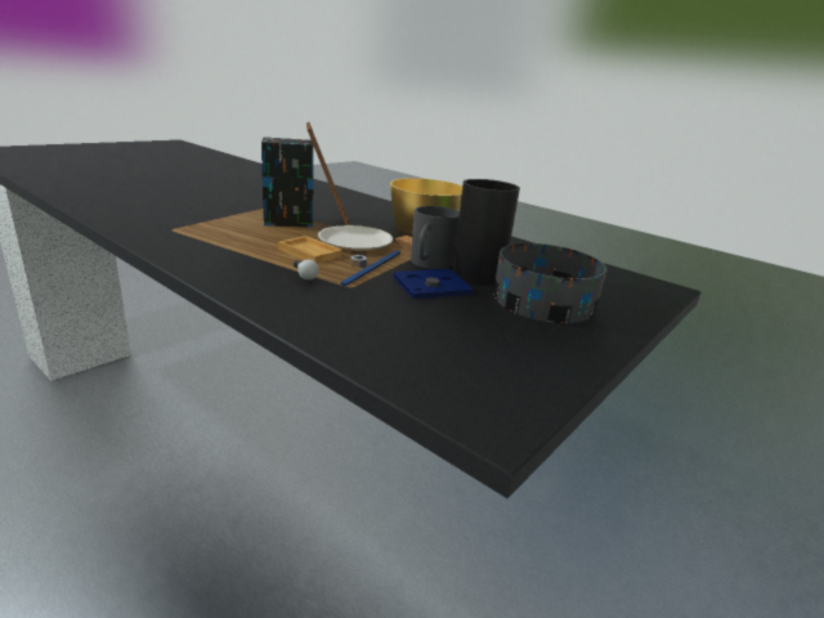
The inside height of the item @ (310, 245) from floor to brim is 0.8 centimeters.
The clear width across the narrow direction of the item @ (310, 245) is 5.4 centimeters.
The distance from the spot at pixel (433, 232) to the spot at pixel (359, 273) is 14.7 centimeters.
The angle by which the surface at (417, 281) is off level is 3°.
